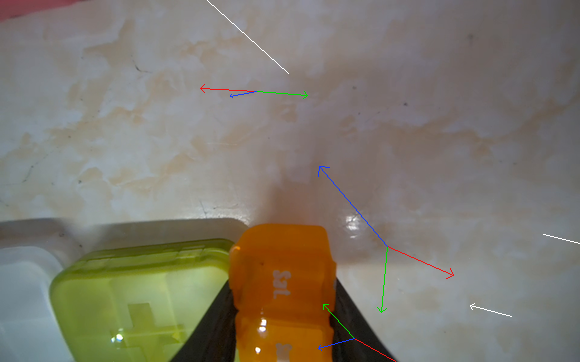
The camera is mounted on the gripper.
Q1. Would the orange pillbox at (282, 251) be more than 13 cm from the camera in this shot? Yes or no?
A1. No.

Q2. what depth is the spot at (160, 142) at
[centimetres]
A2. About 10.7 cm.

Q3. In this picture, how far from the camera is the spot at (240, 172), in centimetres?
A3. About 10.8 cm.

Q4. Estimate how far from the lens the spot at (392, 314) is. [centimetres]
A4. About 12.3 cm.

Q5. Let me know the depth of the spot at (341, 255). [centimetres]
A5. About 11.6 cm.

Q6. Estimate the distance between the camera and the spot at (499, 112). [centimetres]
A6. About 9.5 cm.

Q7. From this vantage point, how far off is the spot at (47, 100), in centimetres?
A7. About 10.5 cm.

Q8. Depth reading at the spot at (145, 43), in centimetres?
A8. About 9.6 cm.

